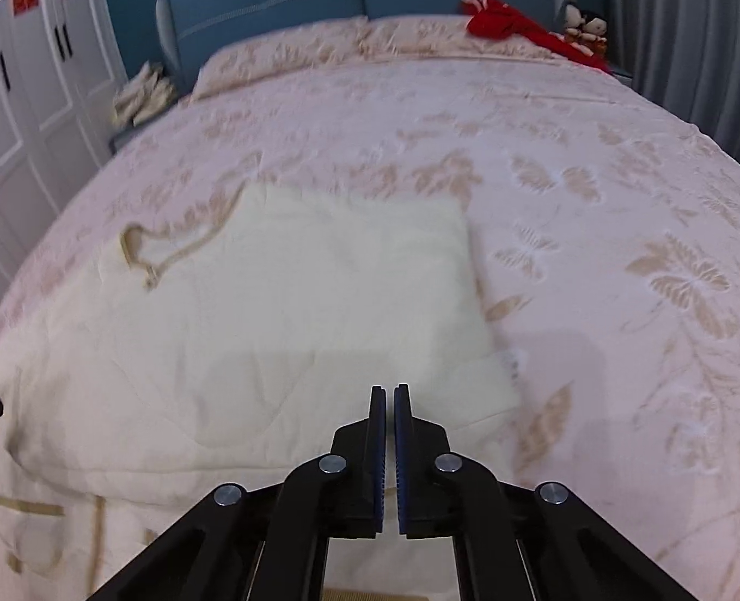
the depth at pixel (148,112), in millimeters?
Close to 1222 mm.
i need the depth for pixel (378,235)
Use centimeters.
23.3 cm from the camera.
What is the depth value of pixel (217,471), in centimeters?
It's about 15.3 cm away.
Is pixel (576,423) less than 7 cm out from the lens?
nope
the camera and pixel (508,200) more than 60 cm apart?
nope
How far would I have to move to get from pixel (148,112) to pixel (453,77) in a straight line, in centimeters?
It's about 147.0 cm.
